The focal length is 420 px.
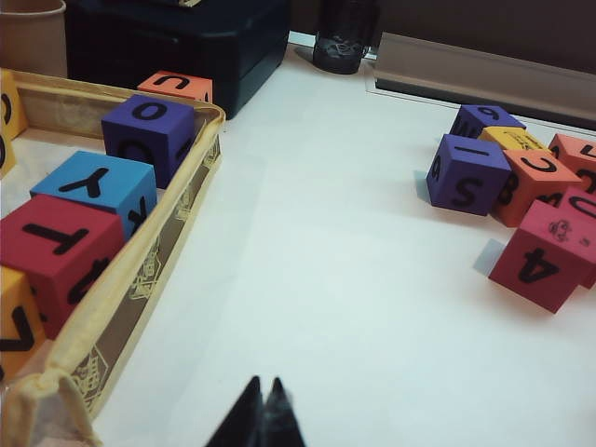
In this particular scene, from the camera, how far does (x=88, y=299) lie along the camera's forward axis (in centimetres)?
18.6

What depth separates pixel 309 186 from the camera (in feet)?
1.245

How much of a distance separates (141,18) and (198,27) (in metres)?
0.051

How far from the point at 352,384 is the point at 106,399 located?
0.408ft

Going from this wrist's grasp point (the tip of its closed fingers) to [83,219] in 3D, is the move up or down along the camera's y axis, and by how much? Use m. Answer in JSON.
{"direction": "up", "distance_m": 0.041}

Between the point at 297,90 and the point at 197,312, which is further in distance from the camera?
the point at 297,90

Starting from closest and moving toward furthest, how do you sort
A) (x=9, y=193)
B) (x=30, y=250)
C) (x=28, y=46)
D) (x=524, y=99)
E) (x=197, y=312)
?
(x=30, y=250) → (x=197, y=312) → (x=9, y=193) → (x=28, y=46) → (x=524, y=99)

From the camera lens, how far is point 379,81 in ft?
2.073

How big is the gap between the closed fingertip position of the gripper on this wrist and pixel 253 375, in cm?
13.9

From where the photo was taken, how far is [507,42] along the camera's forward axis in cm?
66.6

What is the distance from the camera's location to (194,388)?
0.707 ft

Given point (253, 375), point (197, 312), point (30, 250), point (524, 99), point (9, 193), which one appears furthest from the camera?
point (524, 99)

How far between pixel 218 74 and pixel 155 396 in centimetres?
30.6

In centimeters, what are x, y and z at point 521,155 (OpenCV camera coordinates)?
(19.2, -6.1, 37.9)

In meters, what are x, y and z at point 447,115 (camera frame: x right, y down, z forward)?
(0.189, -0.145, 0.566)

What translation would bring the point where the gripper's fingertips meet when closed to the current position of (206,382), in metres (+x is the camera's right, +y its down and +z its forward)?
(-0.042, 0.044, 0.124)

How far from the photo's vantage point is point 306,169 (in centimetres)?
40.2

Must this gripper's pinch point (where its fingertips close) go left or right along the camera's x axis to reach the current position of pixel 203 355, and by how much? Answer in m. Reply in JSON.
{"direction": "left", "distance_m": 0.047}

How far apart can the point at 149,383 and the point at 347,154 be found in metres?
0.299

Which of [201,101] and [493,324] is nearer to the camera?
[493,324]

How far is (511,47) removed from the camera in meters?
0.670

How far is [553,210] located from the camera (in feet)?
1.030

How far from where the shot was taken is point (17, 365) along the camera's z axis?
0.202 meters

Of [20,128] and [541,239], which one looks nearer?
[541,239]

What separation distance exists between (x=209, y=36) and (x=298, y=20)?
0.337 meters

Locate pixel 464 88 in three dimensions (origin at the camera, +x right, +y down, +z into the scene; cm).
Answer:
(25.0, -21.6, 67.1)

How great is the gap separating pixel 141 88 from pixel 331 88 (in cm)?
28.5
